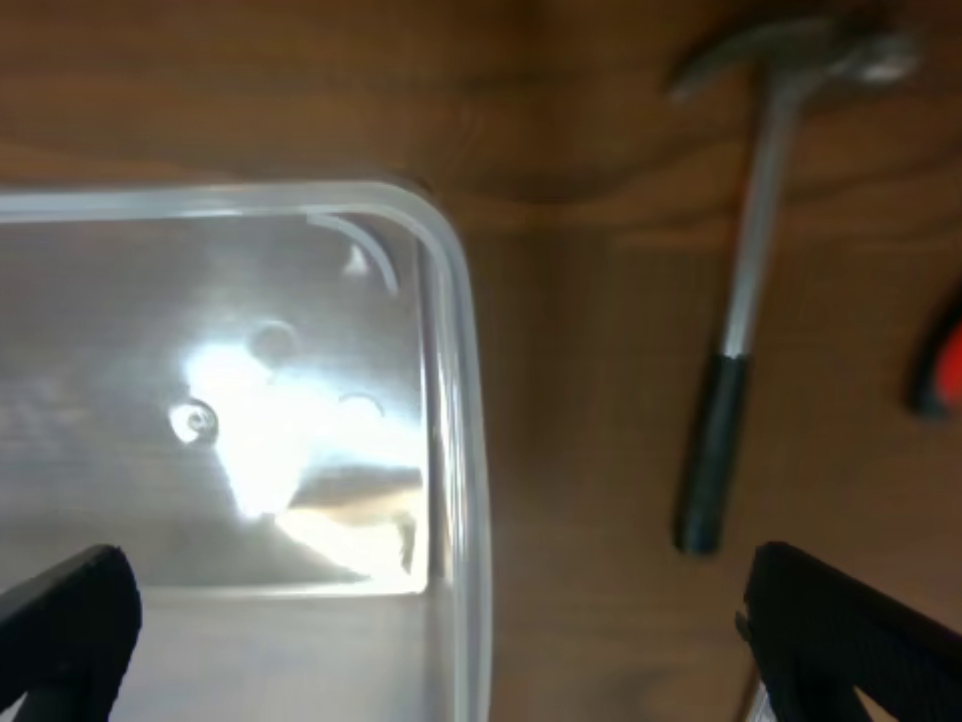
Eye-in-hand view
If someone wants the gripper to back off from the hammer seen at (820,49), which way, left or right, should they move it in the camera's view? left
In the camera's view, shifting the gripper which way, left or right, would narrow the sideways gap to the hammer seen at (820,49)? right
